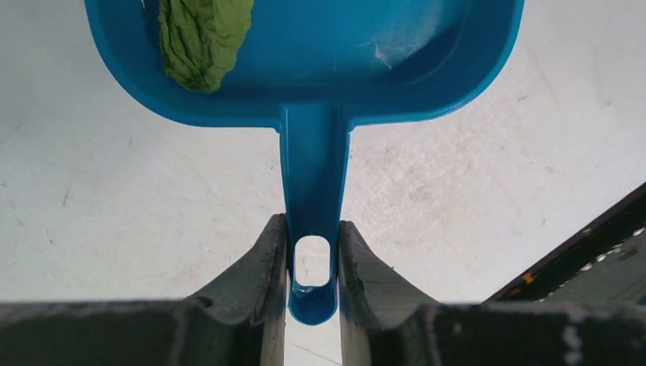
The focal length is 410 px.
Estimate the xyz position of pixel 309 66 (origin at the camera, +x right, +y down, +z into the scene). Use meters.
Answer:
(-0.004, -0.038, 0.130)

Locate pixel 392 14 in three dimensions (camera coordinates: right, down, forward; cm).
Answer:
(2.2, -5.3, 12.6)

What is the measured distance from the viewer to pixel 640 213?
1.005ft

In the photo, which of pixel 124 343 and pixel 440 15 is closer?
pixel 124 343

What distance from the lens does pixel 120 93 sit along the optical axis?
25.0cm

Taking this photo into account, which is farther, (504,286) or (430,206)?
(504,286)

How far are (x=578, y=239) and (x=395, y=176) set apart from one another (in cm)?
15.5

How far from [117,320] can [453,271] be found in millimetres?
301

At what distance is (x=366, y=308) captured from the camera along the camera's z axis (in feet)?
0.230

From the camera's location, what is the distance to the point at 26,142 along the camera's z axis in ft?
0.833

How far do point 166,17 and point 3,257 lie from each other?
0.834 ft

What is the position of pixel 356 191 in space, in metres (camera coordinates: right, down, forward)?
(0.023, 0.005, 0.281)

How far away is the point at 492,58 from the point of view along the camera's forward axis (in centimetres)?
11.6

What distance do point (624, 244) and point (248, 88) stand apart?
1.057ft

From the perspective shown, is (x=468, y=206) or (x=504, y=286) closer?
(x=468, y=206)

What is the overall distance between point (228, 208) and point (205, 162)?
1.39 inches

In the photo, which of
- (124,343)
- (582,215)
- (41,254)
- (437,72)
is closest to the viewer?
(124,343)

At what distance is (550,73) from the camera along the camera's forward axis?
27.0 cm

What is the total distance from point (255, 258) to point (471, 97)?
0.251 ft

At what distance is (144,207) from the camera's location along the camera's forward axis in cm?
27.2

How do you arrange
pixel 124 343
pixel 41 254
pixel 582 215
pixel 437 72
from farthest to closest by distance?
pixel 582 215, pixel 41 254, pixel 437 72, pixel 124 343

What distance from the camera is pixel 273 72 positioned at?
13.0cm

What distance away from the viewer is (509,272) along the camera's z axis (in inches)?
12.20
